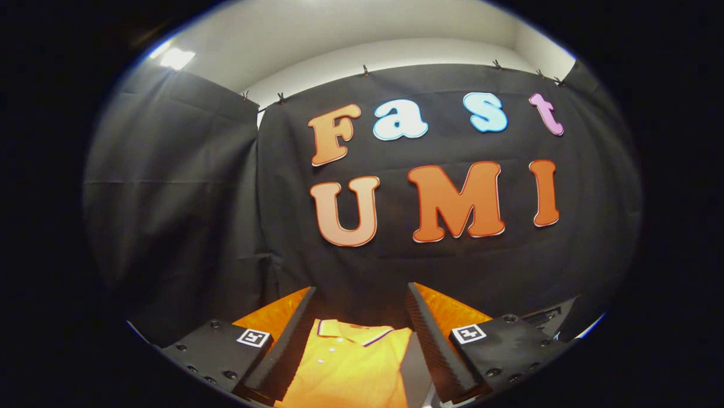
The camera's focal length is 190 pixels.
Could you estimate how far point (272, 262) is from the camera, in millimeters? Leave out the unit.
867
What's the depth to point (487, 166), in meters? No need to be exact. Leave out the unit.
0.63
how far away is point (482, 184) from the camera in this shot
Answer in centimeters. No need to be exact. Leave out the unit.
63
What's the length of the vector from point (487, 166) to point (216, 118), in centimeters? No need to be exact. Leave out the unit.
121
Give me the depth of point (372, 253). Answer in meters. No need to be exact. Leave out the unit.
0.76
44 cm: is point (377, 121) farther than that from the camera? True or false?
True
